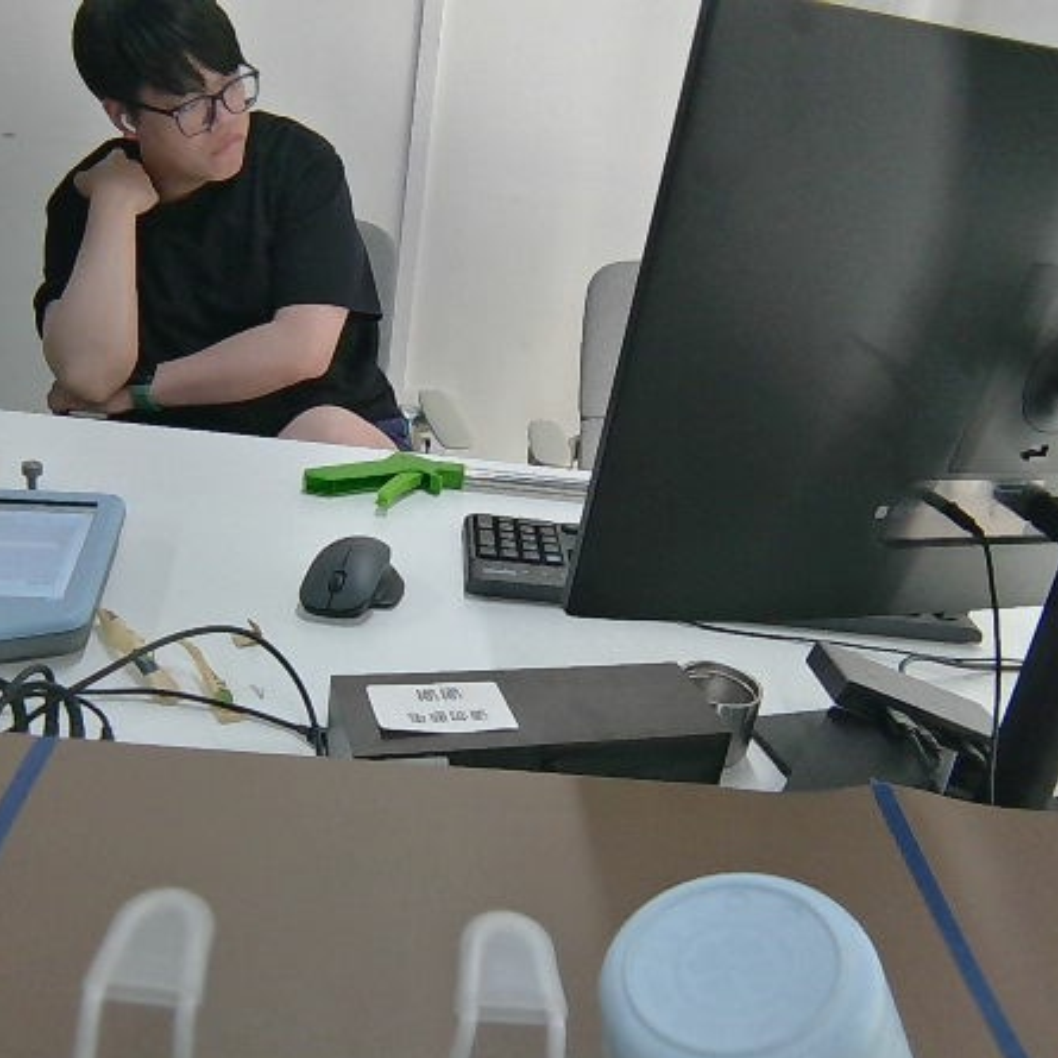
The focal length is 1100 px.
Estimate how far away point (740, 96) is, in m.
0.48
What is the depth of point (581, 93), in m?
2.17
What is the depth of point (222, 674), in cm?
74.8
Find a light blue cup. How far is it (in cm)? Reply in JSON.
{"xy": [742, 987], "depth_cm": 21.3}
